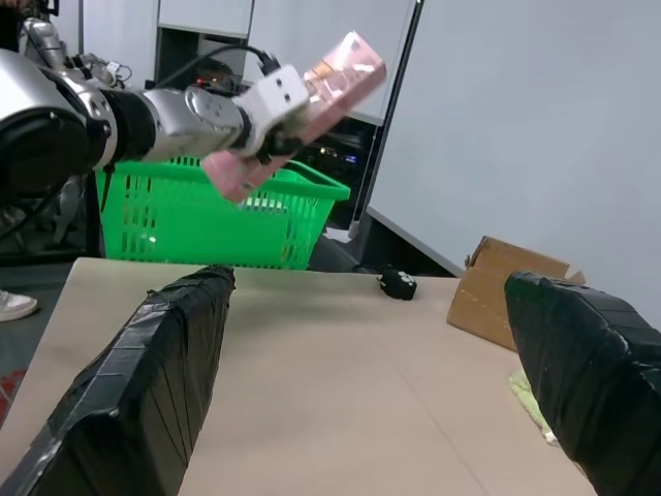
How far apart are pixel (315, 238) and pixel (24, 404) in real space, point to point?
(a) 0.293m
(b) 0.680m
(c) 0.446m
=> c
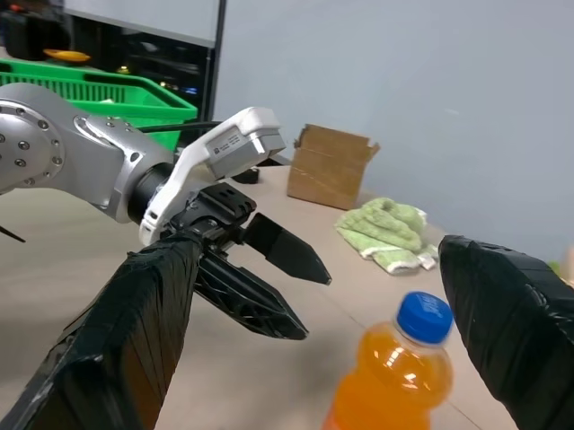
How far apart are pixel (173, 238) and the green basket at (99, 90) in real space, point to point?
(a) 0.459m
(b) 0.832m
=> b
